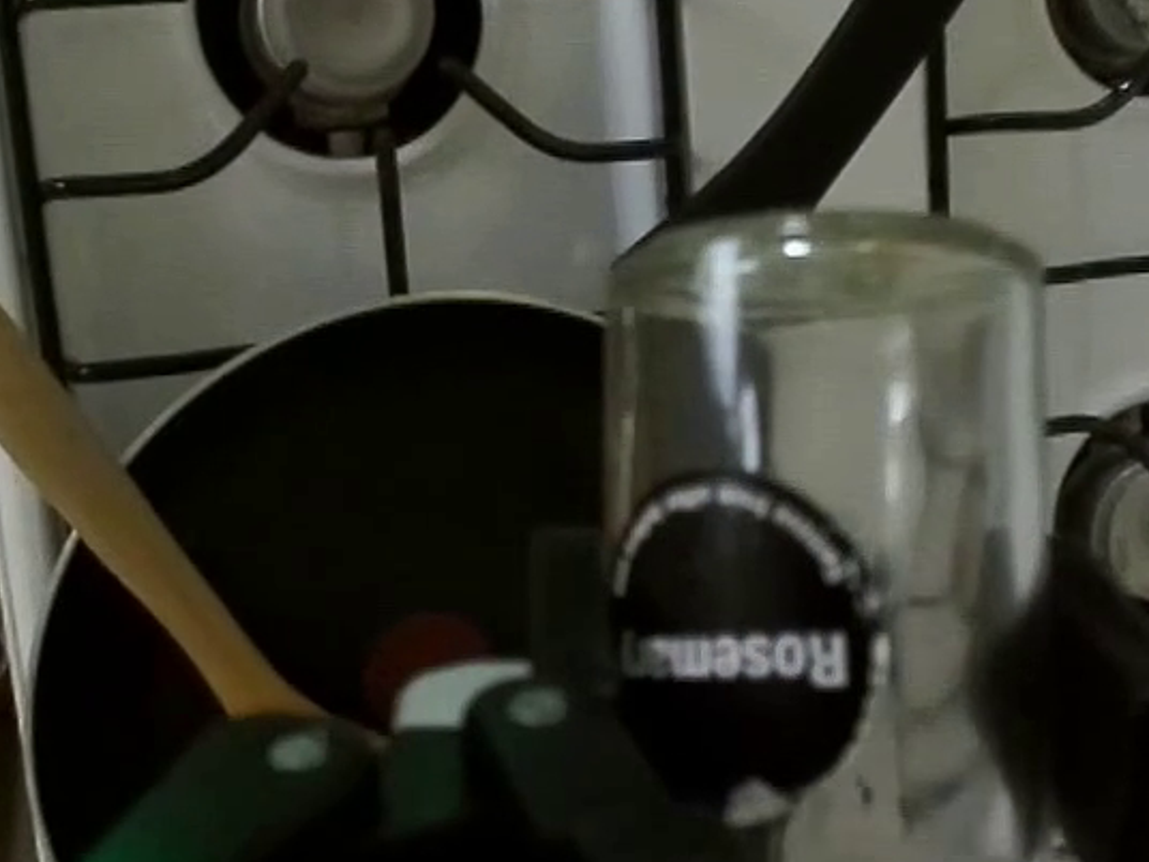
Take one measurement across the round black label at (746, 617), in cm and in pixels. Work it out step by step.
Actual size ~ 2.9 cm
Edges: (735, 474), (760, 782)
Size in the image = sqrt((760 - 735)**2 + (782 - 474)**2) = 309 px
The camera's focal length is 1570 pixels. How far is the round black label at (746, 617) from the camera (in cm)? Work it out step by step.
Depth = focal length * actual size / size in the image = 1570 * 2.9 / 309 = 14.7 cm
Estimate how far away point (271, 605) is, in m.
0.502
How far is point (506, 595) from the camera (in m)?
0.531
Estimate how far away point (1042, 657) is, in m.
0.154
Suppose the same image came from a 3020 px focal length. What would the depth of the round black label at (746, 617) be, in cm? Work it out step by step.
Depth = focal length * actual size / size in the image = 3020 * 2.9 / 309 = 28.3 cm
